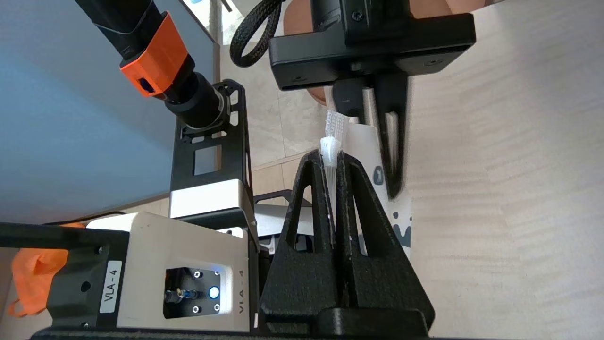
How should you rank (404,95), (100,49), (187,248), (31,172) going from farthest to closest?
(31,172) → (100,49) → (187,248) → (404,95)

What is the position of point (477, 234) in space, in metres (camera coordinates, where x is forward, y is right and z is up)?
(0.239, 0.136, -0.049)

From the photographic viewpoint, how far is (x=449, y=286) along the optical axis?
22.9cm

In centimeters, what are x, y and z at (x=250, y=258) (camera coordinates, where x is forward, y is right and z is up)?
(51.7, -9.2, -14.6)

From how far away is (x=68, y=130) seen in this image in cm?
90.0

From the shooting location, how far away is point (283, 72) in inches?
7.36

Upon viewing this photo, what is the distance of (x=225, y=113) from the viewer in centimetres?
60.1

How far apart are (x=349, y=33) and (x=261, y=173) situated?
1.19 m

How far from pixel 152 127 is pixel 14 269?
131.6 centimetres

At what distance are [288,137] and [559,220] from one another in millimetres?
1185

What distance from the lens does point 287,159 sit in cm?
131.4

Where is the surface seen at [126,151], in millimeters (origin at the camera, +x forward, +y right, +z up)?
(1048, -619, 70)

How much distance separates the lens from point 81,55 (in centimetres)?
79.8

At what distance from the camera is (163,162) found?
1.15 m

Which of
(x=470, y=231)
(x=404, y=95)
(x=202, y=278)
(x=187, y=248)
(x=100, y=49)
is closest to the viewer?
(x=404, y=95)

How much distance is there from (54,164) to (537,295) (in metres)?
1.33

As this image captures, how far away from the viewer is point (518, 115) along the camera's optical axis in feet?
0.89

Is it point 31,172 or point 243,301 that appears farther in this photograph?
point 31,172

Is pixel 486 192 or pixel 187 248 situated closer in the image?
pixel 486 192

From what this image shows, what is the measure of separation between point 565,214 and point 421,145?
11.9cm

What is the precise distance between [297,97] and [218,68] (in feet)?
2.01

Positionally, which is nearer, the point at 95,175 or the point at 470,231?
the point at 470,231

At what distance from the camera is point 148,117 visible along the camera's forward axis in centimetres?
99.6
